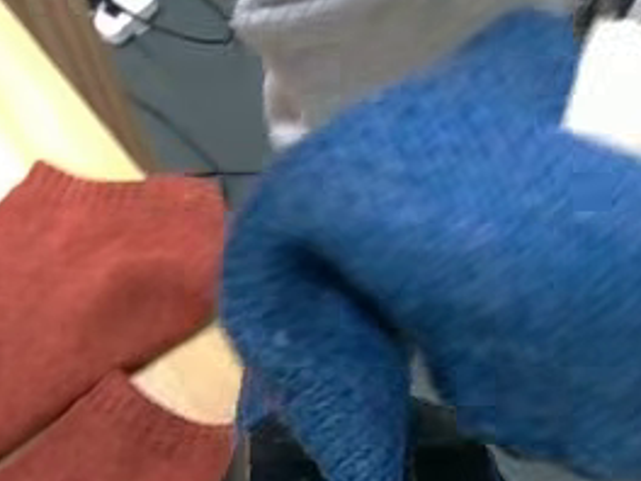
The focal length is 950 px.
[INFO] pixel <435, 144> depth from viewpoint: 6.5 cm
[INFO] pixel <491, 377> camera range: 6.7 cm
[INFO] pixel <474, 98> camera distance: 6.9 cm
